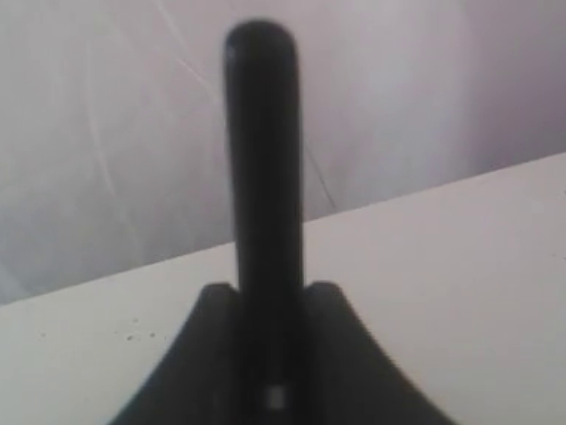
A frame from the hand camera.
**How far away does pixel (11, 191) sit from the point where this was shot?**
approximately 0.713 metres

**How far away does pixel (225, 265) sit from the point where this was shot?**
approximately 0.584 metres

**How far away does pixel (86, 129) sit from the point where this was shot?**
approximately 0.652 metres

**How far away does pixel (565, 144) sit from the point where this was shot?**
approximately 0.593 metres

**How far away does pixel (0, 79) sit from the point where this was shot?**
approximately 0.627 metres

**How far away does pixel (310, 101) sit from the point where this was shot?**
approximately 0.600 metres

